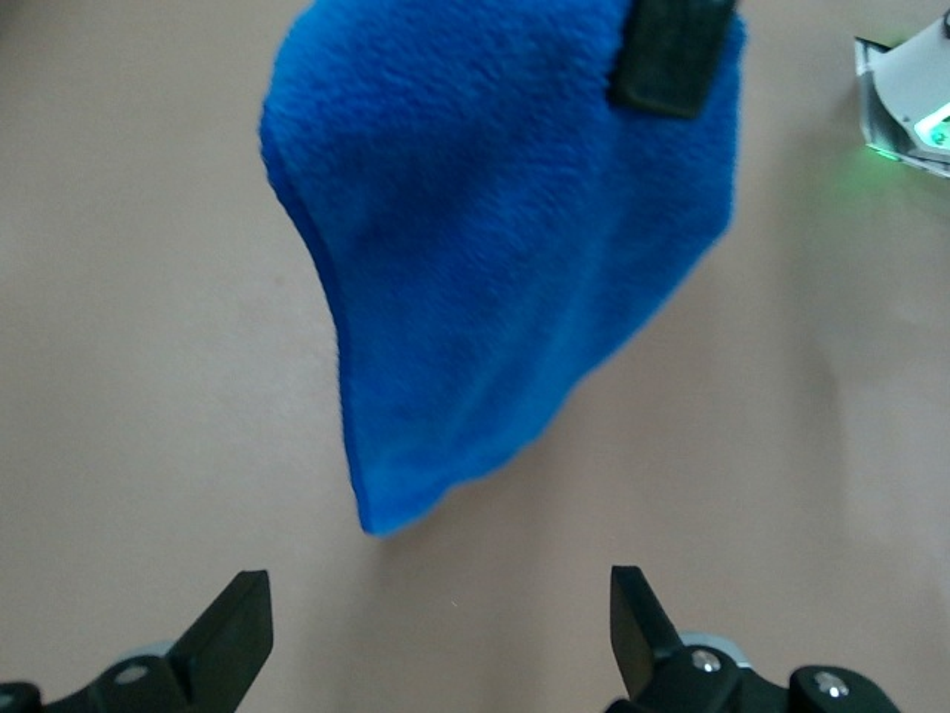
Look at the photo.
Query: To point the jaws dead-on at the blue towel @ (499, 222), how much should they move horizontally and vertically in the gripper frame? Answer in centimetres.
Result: right by 1.5 centimetres / up by 9.9 centimetres
